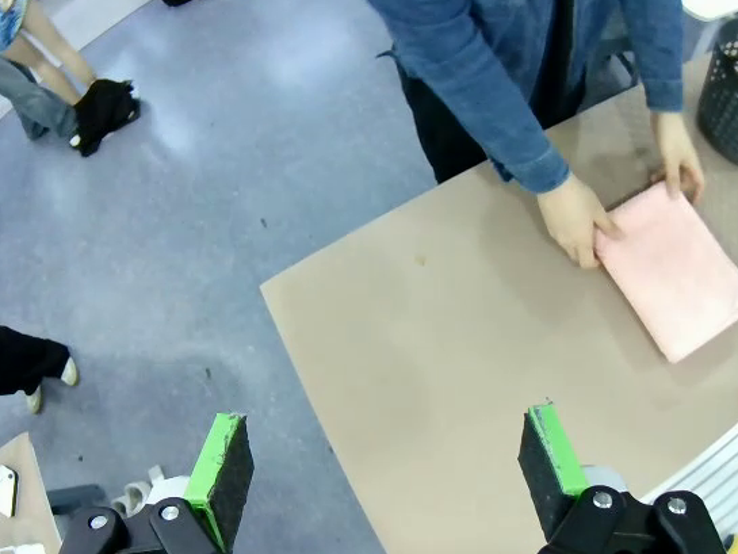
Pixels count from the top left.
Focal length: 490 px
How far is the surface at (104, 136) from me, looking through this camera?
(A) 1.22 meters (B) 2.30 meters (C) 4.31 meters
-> (B) 2.30 meters
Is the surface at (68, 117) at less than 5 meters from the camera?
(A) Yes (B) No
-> (A) Yes
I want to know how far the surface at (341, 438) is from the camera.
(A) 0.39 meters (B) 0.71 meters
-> (B) 0.71 meters
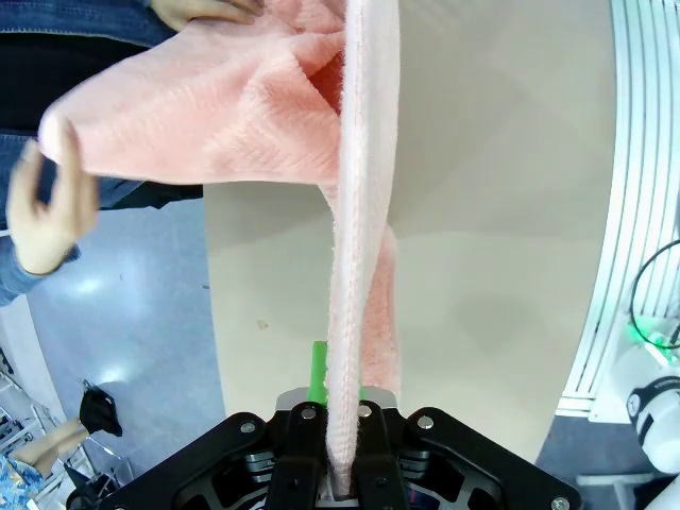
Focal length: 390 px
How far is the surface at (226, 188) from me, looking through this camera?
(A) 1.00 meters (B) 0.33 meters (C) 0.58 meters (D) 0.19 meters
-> (C) 0.58 meters
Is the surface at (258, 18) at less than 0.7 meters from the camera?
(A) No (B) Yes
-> (B) Yes
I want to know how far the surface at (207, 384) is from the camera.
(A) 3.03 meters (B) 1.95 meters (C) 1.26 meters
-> (B) 1.95 meters
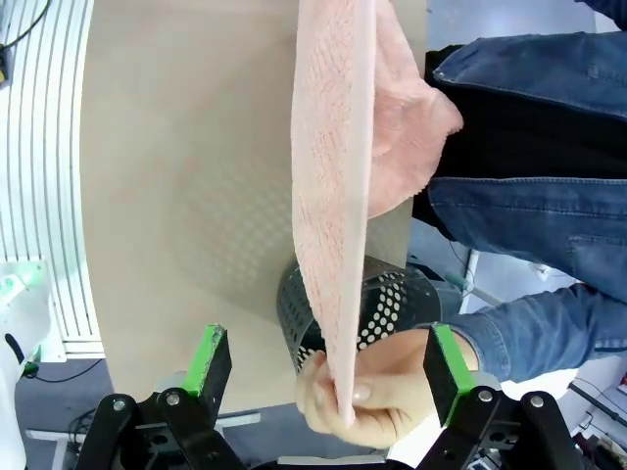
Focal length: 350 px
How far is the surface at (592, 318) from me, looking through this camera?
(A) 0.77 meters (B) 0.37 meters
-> (B) 0.37 meters
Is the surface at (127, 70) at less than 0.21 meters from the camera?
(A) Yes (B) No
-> (B) No
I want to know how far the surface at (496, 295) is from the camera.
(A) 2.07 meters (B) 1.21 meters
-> (A) 2.07 meters
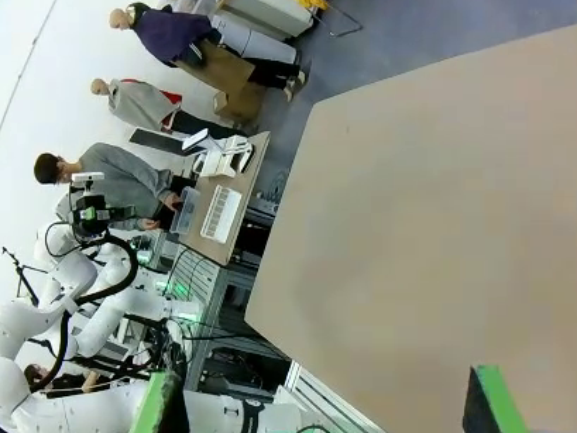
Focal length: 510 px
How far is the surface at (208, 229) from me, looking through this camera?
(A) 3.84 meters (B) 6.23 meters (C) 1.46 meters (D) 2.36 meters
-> (D) 2.36 meters
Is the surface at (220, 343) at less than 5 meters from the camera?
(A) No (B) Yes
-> (B) Yes
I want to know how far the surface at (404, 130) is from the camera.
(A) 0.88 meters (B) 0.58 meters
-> (A) 0.88 meters
